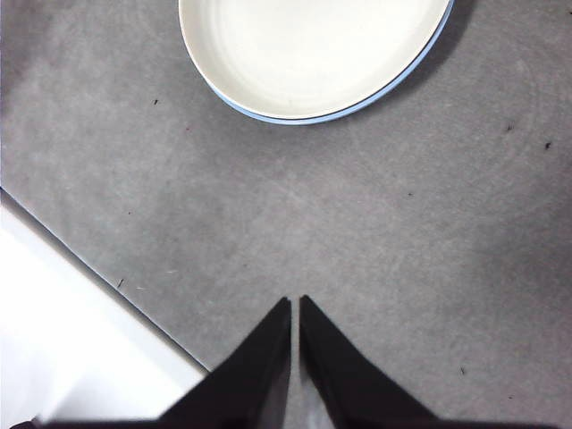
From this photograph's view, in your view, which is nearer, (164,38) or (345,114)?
(345,114)

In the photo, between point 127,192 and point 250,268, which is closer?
point 250,268

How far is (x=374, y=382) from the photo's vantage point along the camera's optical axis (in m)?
0.076

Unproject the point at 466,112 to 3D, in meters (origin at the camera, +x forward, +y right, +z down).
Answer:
(0.269, 0.115, -0.067)

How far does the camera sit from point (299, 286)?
0.952 ft

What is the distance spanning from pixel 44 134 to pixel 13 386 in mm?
234

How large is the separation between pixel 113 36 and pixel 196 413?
0.403 metres

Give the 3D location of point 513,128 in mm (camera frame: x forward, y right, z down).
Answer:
(258, 140, -54)

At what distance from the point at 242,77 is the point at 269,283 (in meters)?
0.164

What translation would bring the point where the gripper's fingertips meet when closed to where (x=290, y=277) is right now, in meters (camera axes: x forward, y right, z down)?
(0.170, -0.003, 0.017)

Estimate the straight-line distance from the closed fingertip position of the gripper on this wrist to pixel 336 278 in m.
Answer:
0.163

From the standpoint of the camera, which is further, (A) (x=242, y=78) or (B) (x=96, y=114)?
(B) (x=96, y=114)

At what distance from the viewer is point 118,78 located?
0.372m

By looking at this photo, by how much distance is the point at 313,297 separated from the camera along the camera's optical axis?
28.6 cm

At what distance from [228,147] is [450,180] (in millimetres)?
170

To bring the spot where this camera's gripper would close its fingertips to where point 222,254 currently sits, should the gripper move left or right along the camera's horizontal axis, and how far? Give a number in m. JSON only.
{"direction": "left", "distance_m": 0.056}

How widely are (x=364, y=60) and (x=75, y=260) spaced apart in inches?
11.67

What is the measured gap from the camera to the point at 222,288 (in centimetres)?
31.0

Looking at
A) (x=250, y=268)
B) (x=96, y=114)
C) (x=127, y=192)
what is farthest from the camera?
(x=96, y=114)

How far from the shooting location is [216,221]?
0.319 metres

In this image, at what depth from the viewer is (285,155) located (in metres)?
0.308

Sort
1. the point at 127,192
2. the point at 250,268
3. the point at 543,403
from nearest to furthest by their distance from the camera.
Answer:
1. the point at 543,403
2. the point at 250,268
3. the point at 127,192

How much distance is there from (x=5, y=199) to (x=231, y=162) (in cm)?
24.8

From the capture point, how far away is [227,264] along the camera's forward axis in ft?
1.022

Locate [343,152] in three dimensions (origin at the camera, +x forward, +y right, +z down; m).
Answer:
(0.293, 0.037, -0.044)

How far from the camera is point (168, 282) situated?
0.326m

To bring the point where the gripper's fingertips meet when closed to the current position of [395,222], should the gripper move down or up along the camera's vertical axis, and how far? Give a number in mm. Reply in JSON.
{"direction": "up", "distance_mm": 23}
